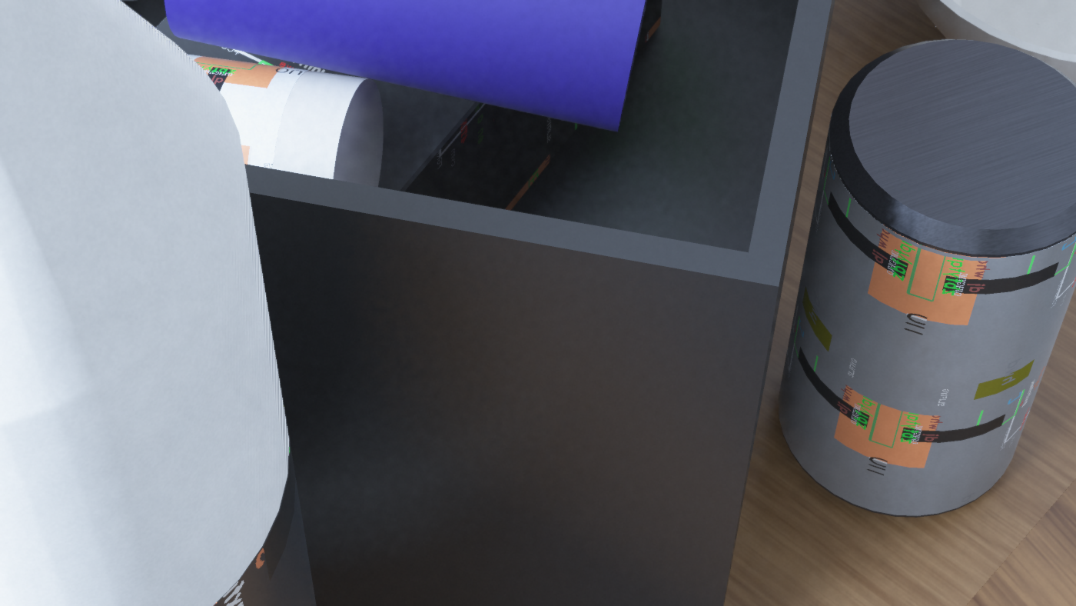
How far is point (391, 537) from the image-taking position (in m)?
0.493

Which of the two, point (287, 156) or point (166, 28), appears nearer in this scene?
point (287, 156)

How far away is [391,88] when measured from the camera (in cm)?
55.2

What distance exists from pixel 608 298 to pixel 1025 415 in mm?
179

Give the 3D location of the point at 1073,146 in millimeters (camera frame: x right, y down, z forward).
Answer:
(123, -36, 469)

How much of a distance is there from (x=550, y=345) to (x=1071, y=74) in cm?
25.2

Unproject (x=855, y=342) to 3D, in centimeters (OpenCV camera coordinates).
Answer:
(7.7, 1.0, 49.7)

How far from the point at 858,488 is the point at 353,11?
0.610ft

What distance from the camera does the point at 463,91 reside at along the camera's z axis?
0.489 meters

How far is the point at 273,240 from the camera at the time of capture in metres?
0.407

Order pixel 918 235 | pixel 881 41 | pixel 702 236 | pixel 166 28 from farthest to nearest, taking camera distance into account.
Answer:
pixel 881 41
pixel 702 236
pixel 166 28
pixel 918 235

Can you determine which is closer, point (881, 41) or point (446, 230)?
point (446, 230)

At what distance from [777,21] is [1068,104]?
0.628 ft

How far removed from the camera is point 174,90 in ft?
1.005

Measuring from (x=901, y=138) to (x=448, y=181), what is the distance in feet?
0.452

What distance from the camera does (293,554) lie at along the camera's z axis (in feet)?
1.281

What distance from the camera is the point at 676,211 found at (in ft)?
1.999

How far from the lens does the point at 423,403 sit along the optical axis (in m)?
0.442

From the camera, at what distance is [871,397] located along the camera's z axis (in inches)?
20.03

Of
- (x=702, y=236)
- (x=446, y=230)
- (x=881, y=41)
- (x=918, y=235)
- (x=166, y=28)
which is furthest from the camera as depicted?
(x=881, y=41)

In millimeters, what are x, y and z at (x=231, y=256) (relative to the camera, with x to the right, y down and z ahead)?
(-46, -7, 310)

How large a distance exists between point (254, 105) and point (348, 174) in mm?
28
